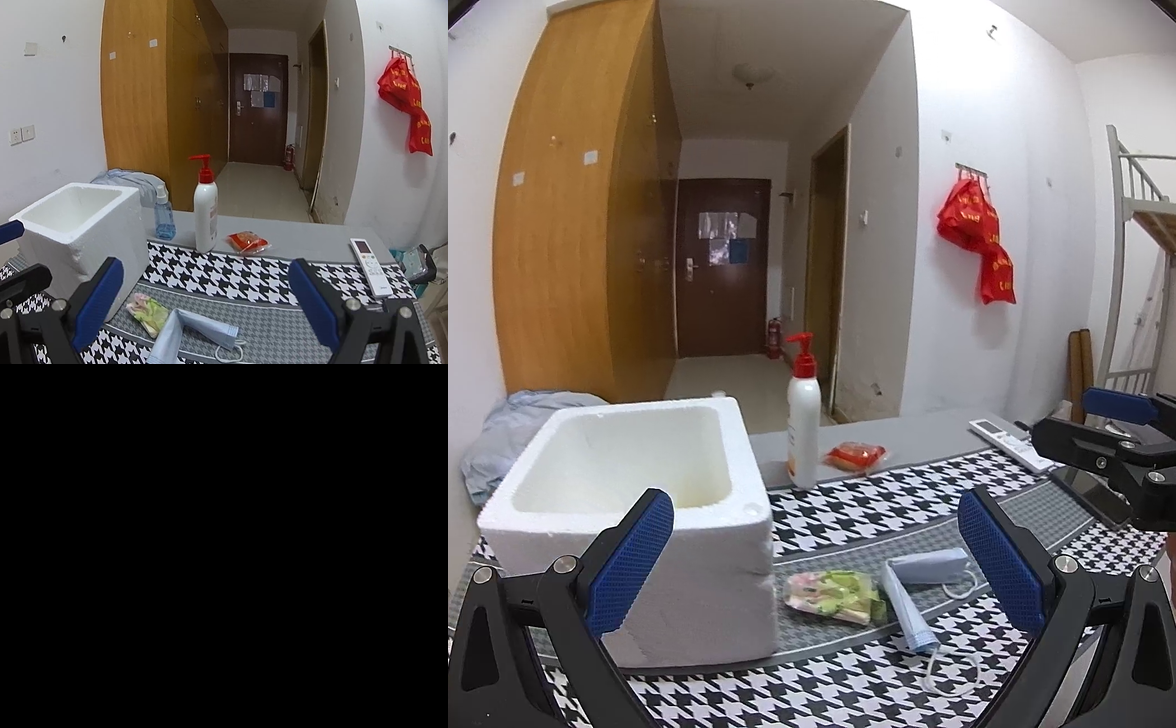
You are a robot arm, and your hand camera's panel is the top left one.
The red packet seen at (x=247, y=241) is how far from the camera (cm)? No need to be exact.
43 centimeters.

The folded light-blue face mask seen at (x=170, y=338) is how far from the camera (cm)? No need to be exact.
21 centimeters.

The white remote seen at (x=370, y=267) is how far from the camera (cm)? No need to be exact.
34 centimeters.

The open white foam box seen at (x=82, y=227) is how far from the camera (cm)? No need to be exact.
22 centimeters.

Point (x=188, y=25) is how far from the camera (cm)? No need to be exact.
151 centimeters.

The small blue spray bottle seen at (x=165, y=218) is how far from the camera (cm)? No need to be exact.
46 centimeters.

